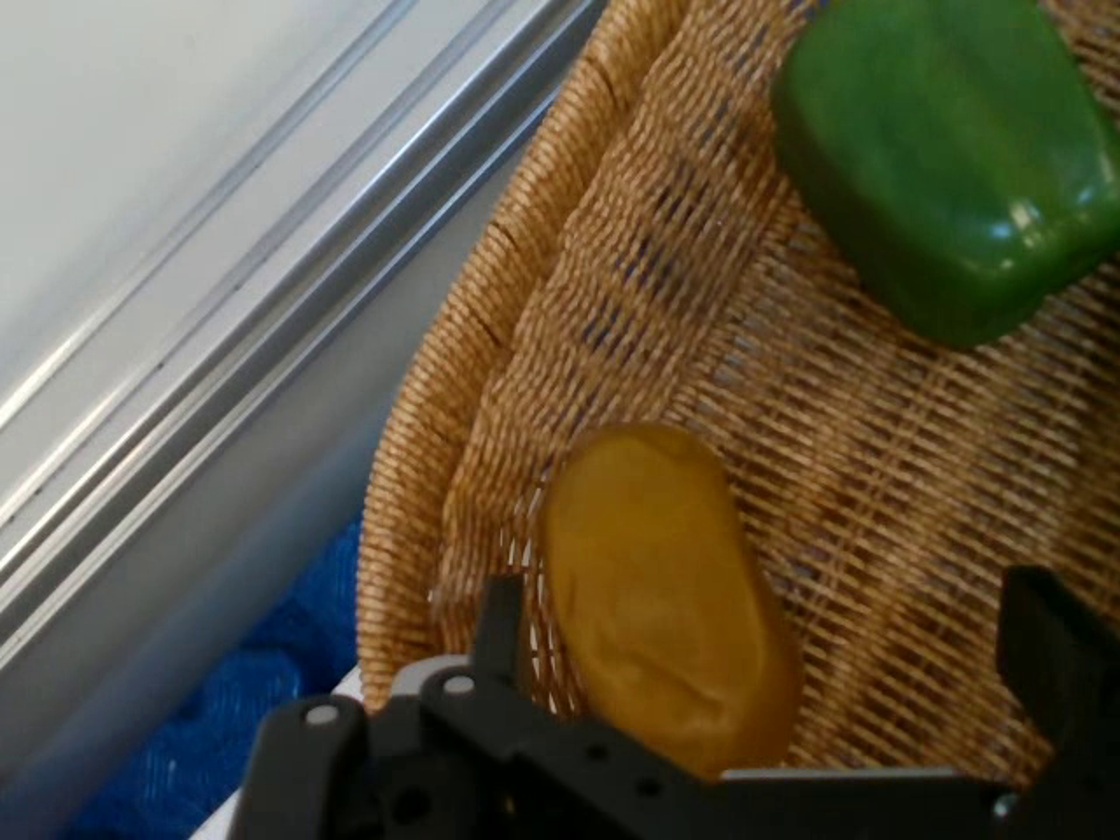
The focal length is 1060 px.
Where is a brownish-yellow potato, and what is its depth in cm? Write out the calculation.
Location: (664, 597)
Edges: (560, 645), (759, 569)
Span in the image = √((759 - 560)² + (645 - 569)²) = 213 px
Real span ≈ 4.8 cm
Depth = focal length × real span / span in the image = 1060 × 4.8 / 213 = 23.9 cm
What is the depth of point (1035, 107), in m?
0.231
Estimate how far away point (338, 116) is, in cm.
37.6
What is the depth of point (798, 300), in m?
0.300
